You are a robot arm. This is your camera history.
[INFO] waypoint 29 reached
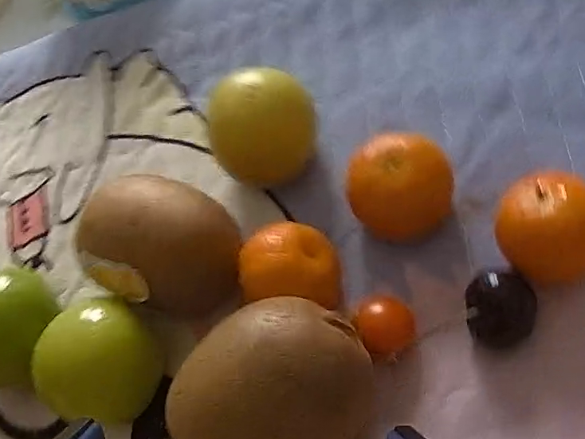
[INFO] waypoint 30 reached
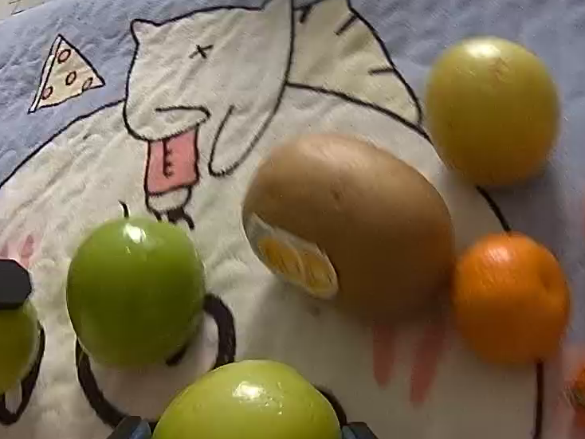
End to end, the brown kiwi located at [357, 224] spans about 6.5 centimeters.
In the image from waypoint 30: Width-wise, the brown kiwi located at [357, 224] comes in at 4.6 centimeters.
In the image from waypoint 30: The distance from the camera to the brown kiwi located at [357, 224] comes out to 15.8 centimeters.
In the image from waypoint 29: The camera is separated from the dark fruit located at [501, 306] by 18.0 centimeters.
